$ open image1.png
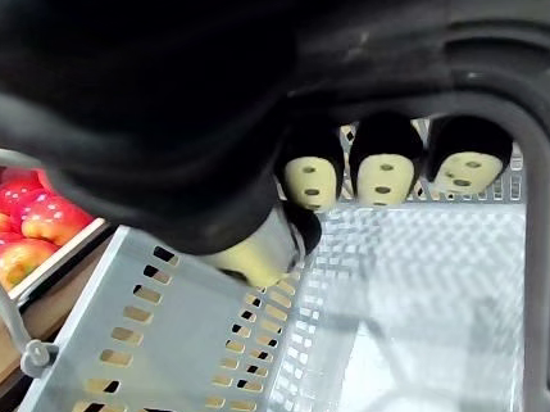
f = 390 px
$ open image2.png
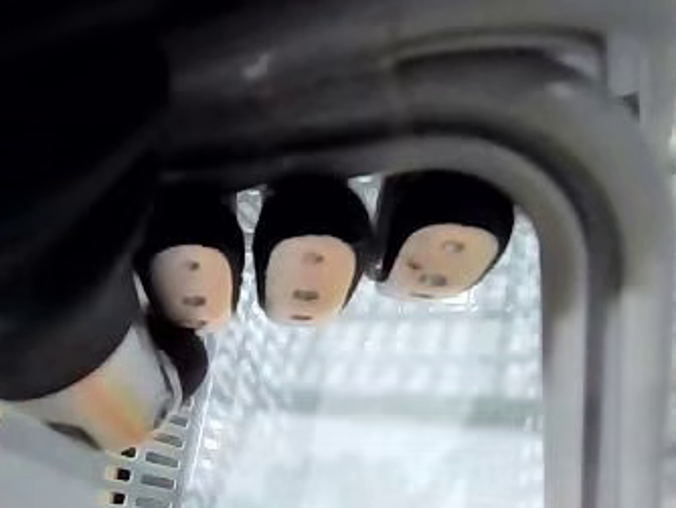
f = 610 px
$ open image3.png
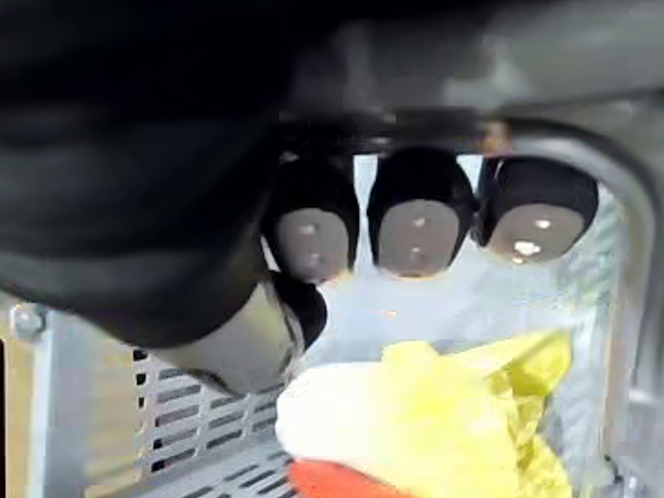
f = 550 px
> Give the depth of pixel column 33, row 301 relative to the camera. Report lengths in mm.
67 mm
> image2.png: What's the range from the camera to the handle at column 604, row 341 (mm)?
77 mm
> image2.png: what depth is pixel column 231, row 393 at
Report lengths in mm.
369 mm
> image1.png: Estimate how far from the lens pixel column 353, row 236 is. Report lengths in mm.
364 mm
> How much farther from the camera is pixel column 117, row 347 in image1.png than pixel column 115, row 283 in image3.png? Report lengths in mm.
161 mm
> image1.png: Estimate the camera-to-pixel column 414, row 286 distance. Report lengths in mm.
310 mm
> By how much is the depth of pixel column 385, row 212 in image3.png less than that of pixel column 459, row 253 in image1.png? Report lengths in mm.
217 mm
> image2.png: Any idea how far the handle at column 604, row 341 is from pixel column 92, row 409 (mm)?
67 mm
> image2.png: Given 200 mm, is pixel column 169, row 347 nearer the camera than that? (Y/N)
Y
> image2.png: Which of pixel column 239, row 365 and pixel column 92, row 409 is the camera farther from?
pixel column 239, row 365
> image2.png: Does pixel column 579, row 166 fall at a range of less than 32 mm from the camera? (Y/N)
N
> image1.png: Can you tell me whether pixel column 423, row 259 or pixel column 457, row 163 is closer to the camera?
pixel column 457, row 163
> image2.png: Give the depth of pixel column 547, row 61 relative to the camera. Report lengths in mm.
67 mm
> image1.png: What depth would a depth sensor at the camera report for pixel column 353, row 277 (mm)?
341 mm
